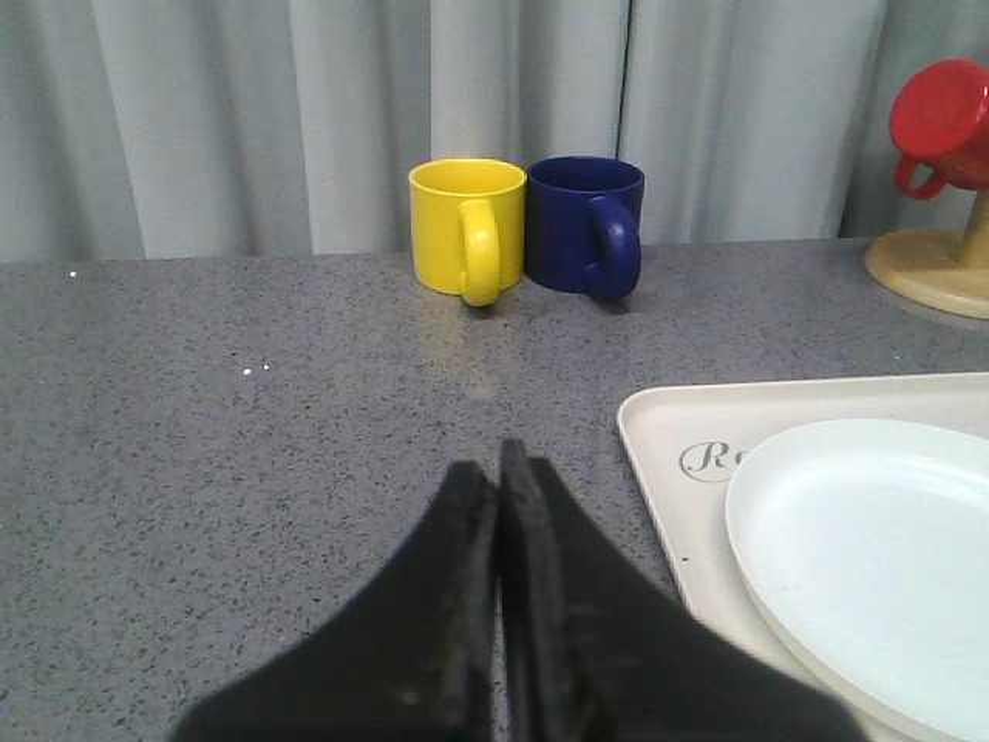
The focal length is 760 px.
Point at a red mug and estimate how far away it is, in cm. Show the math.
Location: (938, 119)
Opposite edges: (939, 62), (939, 190)
Size in the image = 190 - 62 = 128 px
Real size ≈ 8.8 cm
Depth = focal length · real size / size in the image = 760 · 8.8 / 128 = 52.3 cm
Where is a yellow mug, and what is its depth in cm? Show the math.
Location: (469, 201)
Opposite edges: (413, 232), (523, 232)
Size in the image = 523 - 413 = 110 px
Real size ≈ 8.3 cm
Depth = focal length · real size / size in the image = 760 · 8.3 / 110 = 57.3 cm
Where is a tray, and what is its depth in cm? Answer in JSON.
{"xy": [688, 436], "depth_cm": 42.2}
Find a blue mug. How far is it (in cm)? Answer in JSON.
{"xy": [581, 200], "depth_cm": 53.8}
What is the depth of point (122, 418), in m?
0.439
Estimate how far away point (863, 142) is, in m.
0.648
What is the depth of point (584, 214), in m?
0.541
